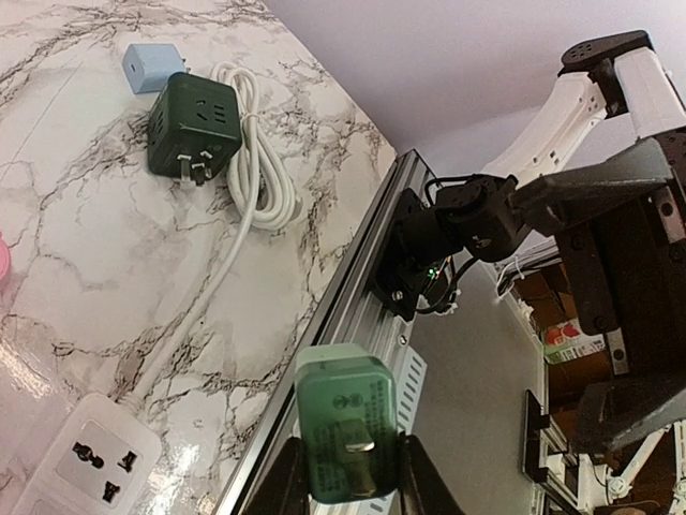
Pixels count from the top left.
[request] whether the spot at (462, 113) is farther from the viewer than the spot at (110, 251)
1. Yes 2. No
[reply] 1
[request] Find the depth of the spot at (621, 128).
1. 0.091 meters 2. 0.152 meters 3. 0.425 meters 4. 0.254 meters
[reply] 3
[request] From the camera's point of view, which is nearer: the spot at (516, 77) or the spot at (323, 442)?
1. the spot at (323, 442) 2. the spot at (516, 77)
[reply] 1
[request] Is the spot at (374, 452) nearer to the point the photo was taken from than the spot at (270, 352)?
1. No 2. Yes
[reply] 2
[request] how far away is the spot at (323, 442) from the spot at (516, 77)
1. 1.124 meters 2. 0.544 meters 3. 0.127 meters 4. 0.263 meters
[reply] 2
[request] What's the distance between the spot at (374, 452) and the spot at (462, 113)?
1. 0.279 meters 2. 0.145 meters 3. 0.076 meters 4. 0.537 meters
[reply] 4
